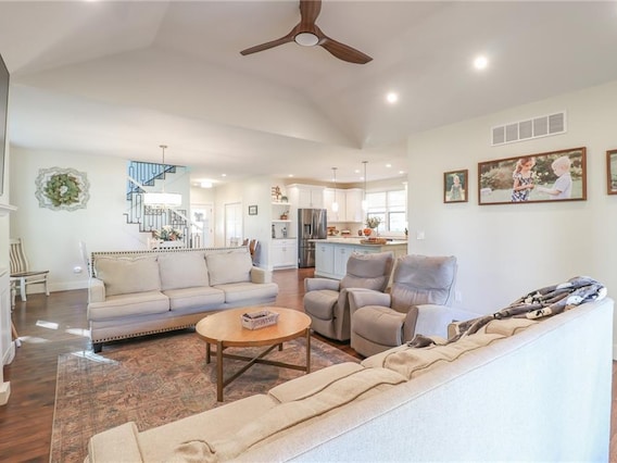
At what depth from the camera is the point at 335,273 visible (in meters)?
6.84

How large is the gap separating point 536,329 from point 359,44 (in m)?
3.45

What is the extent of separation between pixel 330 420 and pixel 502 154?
13.5 ft

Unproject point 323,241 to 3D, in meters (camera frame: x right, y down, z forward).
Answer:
(0.33, 0.23, 7.06)

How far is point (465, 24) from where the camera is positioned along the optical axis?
117 inches

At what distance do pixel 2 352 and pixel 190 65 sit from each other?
3.51 meters

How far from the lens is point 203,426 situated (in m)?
1.22

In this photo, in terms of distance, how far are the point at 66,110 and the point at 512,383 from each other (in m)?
4.93

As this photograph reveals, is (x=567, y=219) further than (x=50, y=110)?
No

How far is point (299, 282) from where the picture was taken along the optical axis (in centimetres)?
686

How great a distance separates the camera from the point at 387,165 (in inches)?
282

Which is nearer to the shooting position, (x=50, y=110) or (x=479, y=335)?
(x=479, y=335)

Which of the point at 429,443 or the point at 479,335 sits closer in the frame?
the point at 429,443

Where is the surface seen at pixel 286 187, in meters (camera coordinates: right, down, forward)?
(-0.64, -1.27, 9.12)

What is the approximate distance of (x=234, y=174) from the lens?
8.57 m

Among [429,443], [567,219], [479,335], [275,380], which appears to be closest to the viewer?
[429,443]

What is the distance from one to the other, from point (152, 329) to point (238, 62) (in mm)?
3372

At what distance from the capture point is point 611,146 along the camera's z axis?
297 centimetres

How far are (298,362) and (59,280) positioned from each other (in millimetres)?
5529

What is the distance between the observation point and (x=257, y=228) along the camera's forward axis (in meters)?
8.97

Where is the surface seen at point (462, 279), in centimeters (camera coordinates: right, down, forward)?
(205, 64, 417)

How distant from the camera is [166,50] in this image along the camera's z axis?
3.80 m

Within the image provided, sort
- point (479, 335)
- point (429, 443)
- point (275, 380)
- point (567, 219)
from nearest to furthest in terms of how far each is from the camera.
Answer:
point (429, 443) < point (479, 335) < point (275, 380) < point (567, 219)
